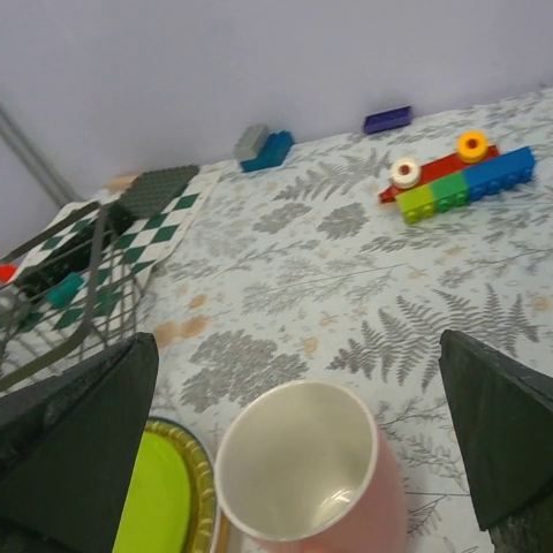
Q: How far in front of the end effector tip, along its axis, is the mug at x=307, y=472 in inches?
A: 0.9 inches.
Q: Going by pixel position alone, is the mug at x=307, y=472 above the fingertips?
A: No.
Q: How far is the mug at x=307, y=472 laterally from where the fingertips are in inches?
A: 0.2 inches right.
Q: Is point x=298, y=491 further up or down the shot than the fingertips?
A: Down.
